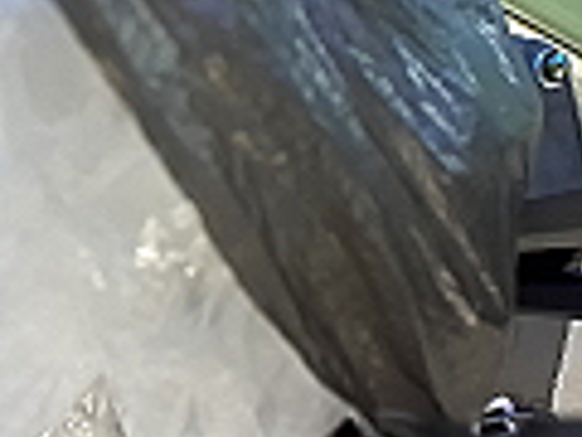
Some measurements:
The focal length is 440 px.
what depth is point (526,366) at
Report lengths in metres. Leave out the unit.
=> 0.548
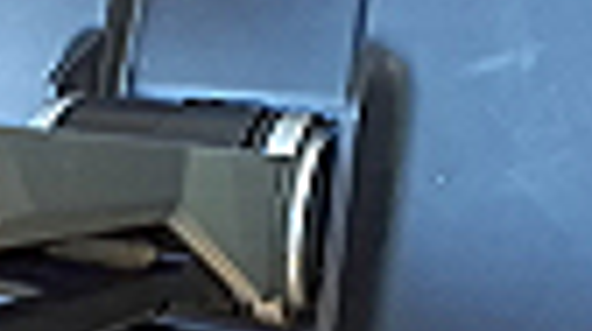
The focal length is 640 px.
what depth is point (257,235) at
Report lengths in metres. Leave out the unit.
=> 0.309
